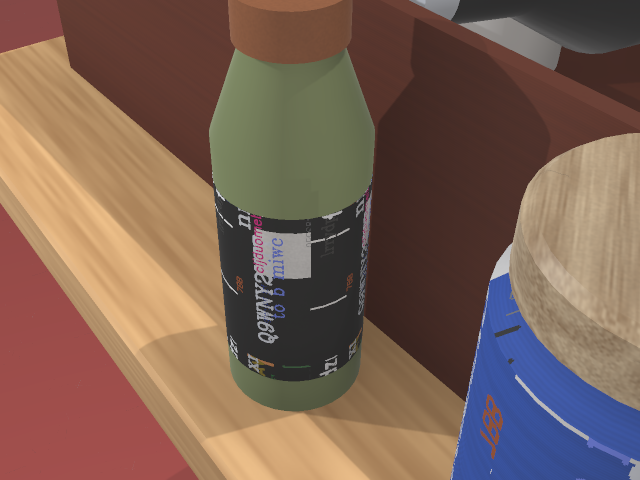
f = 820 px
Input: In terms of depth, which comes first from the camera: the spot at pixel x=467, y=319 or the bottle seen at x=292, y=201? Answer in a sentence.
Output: In the depth comparison of the spot at pixel x=467, y=319 and the bottle seen at x=292, y=201, the closer one is the bottle seen at x=292, y=201.
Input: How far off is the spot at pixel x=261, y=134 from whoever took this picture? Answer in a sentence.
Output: The camera sees the spot at pixel x=261, y=134 at a depth of 20.2 cm.
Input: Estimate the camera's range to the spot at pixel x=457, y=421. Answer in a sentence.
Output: In this image, the depth of the spot at pixel x=457, y=421 is roughly 26.3 cm.
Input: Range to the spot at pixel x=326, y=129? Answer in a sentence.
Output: Looking through the camera, the spot at pixel x=326, y=129 is about 20.3 cm away.
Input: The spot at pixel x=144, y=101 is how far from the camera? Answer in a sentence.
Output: As far as I can tell, the spot at pixel x=144, y=101 is 37.6 cm from the camera.
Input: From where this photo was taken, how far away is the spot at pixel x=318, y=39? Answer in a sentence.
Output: The photo places the spot at pixel x=318, y=39 at a depth of 19.0 cm.
